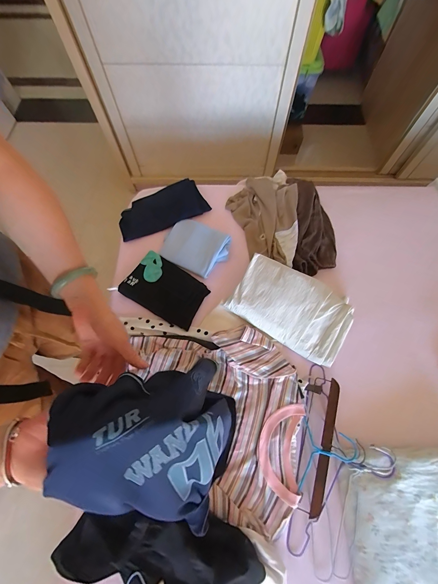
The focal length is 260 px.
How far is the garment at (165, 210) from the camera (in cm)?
90.1
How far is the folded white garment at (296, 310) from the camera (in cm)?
74.7
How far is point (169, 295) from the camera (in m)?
0.795
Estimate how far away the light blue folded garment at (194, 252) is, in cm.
84.3
